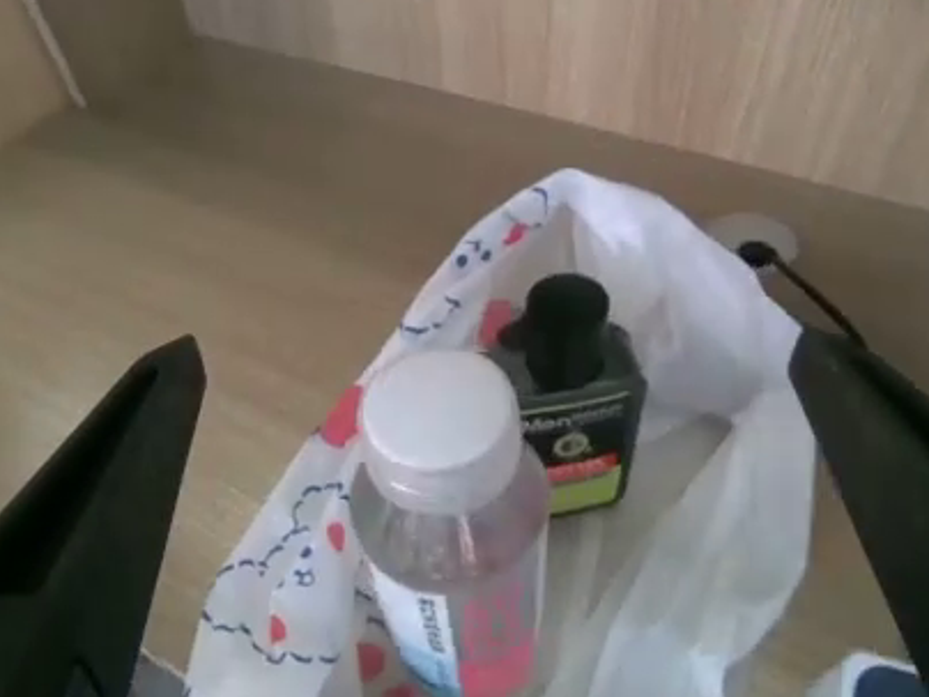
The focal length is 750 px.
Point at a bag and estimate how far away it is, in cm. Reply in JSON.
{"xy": [679, 562], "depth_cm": 31.4}
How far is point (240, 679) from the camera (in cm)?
23.1
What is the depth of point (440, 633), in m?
0.217
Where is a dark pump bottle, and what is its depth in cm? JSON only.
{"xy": [566, 360], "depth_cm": 28.2}
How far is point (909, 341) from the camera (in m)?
0.420
